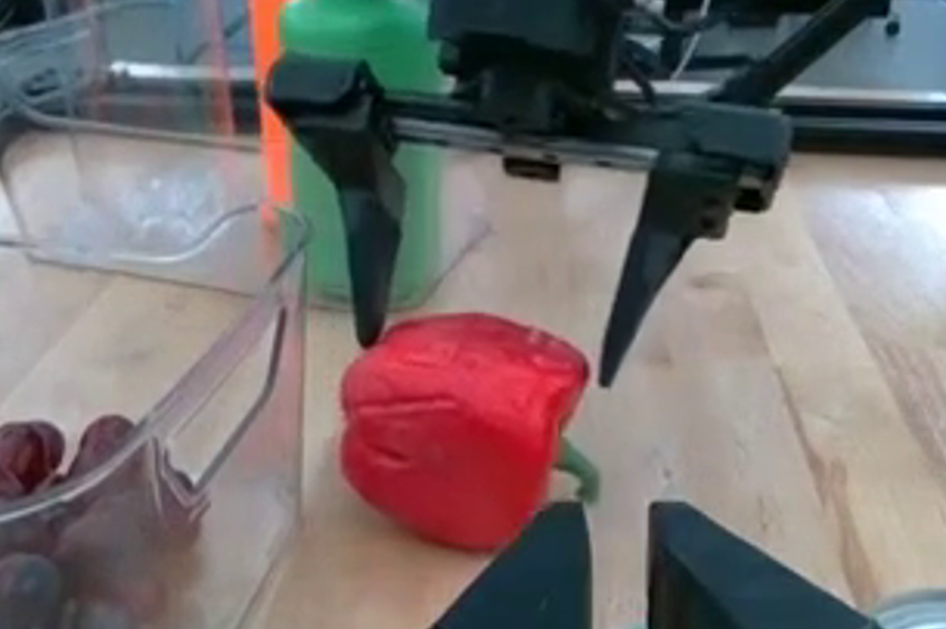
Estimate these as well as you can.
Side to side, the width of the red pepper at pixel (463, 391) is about 7 centimeters.
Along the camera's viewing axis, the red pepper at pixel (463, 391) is 32 centimeters out.
